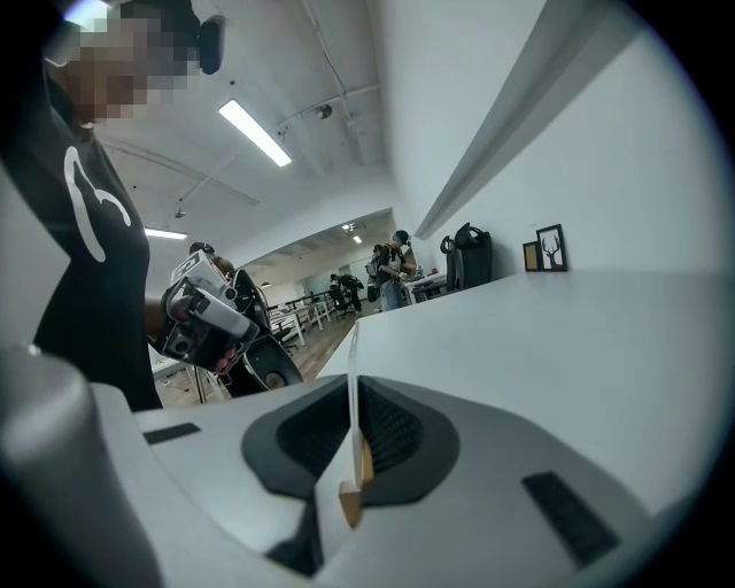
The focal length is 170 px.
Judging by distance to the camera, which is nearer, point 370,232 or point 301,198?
point 301,198

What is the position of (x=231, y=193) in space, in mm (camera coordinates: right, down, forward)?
(-2468, -1901, 2565)

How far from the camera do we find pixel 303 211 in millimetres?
3123

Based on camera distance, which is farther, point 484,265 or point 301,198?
point 301,198

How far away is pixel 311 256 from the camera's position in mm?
4445

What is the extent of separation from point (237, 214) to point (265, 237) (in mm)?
1043

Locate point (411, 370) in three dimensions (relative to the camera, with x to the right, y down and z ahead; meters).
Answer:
(0.099, 0.153, 0.328)

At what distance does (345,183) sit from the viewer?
9.664ft

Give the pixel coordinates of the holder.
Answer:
(350, 502)

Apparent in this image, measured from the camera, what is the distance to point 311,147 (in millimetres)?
2172

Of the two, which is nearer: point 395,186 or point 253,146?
point 253,146

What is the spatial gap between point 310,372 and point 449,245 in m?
2.193

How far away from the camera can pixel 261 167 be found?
2318 millimetres

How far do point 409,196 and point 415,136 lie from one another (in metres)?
1.031

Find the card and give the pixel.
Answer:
(350, 380)

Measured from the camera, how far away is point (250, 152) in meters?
1.901

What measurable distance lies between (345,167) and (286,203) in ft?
4.469

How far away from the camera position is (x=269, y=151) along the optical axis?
1.563 m

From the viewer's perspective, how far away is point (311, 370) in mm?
2148
